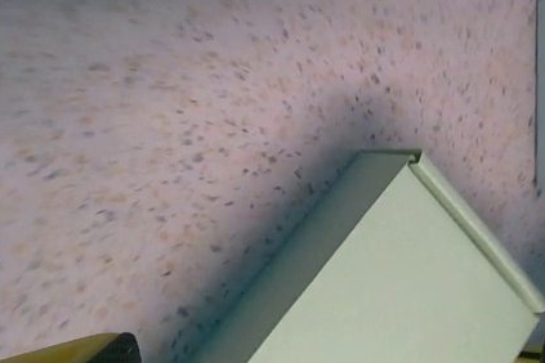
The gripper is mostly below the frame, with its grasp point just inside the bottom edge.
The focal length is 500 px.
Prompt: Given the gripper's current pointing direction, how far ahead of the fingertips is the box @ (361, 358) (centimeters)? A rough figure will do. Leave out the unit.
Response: 6

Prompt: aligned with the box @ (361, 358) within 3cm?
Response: no

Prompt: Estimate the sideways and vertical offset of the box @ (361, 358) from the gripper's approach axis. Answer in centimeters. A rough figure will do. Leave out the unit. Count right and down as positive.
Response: (1, 7)

